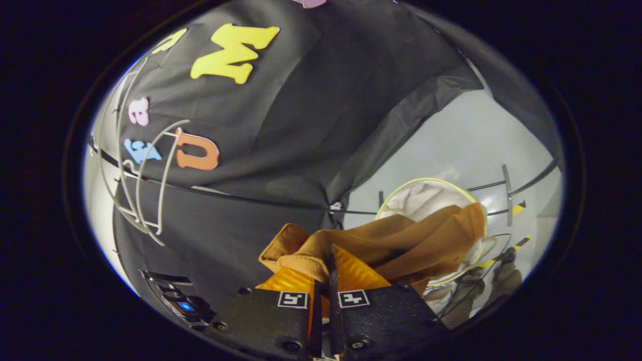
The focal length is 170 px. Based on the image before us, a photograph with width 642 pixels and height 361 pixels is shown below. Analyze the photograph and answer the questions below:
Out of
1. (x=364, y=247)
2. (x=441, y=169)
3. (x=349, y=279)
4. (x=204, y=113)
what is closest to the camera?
(x=349, y=279)

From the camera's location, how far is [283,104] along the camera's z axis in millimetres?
630

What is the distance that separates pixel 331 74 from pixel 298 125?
33.5 centimetres

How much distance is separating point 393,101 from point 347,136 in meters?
0.399

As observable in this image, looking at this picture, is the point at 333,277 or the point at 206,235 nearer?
the point at 333,277

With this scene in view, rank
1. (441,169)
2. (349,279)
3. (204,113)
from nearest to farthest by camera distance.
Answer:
(349,279), (204,113), (441,169)

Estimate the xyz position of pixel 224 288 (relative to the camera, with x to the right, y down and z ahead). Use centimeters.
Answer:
(-76.7, 92.5, 82.0)

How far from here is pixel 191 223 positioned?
28.05 inches

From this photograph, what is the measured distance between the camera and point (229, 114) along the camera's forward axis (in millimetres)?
567

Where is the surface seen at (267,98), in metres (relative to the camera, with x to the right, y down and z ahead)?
(-0.241, -0.423, 0.579)

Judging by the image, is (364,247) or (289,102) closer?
(364,247)

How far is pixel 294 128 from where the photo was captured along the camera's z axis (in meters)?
0.767

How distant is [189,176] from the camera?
0.747 metres

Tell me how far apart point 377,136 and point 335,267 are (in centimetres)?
105.4

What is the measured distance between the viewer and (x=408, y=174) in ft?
2.935

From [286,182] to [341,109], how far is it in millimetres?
629

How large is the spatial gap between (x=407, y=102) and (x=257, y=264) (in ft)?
5.325

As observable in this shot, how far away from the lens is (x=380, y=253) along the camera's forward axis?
0.496 ft

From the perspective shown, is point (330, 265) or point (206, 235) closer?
point (330, 265)

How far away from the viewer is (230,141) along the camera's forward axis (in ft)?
2.230

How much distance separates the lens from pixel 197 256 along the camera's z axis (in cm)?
77.7

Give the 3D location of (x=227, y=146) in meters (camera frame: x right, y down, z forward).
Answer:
(-0.485, -0.216, 0.694)

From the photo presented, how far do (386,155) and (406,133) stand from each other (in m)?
0.234
